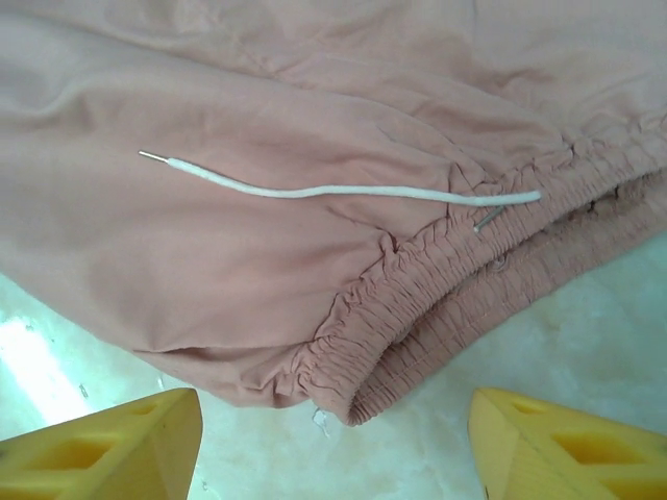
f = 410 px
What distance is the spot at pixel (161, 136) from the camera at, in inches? 9.7 in
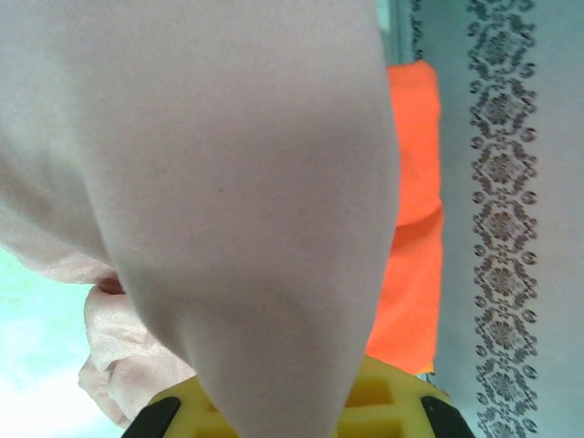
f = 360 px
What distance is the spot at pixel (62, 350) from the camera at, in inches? 11.0 in
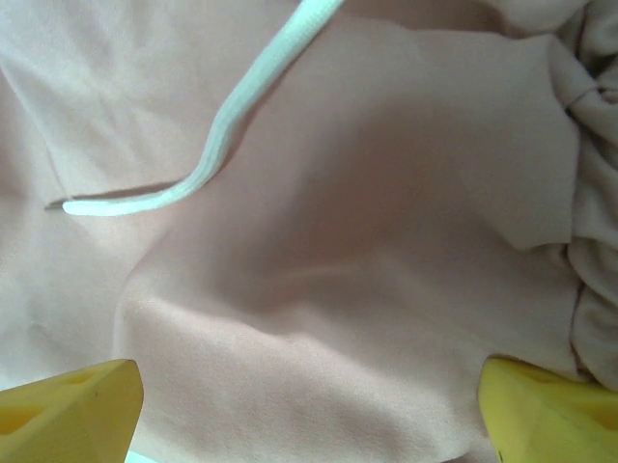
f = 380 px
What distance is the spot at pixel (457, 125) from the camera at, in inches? 3.3 in
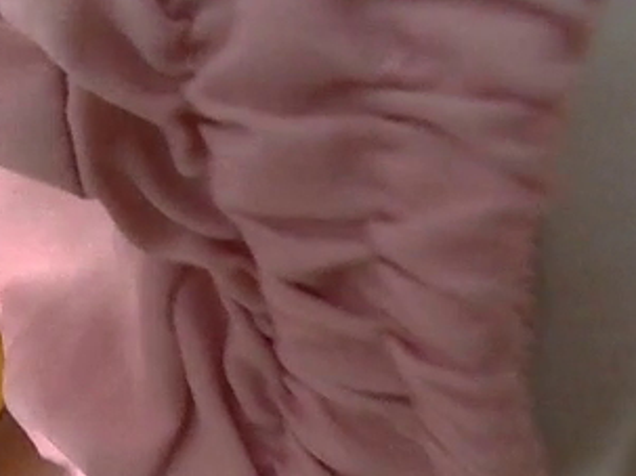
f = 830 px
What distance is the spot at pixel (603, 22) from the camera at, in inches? 3.7 in
